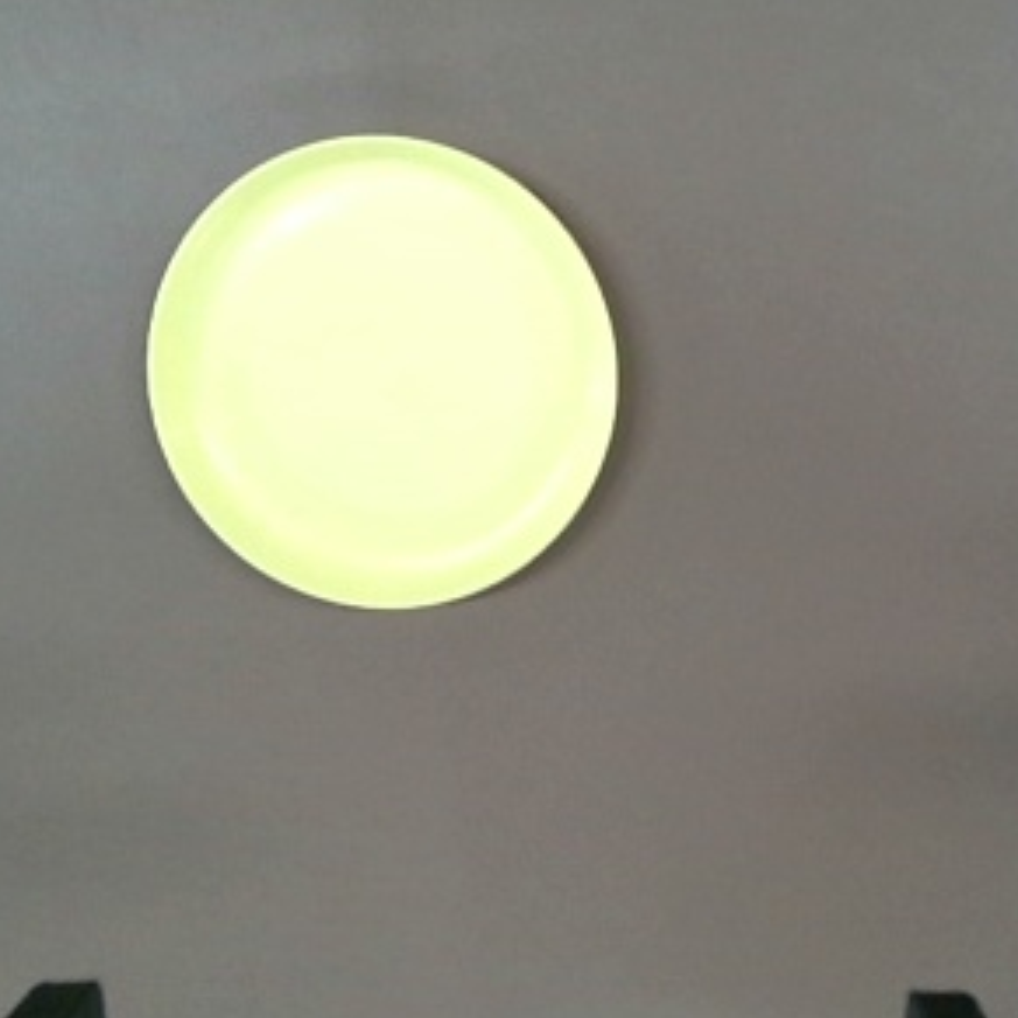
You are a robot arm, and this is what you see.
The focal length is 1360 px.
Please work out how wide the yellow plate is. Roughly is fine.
0.19 m
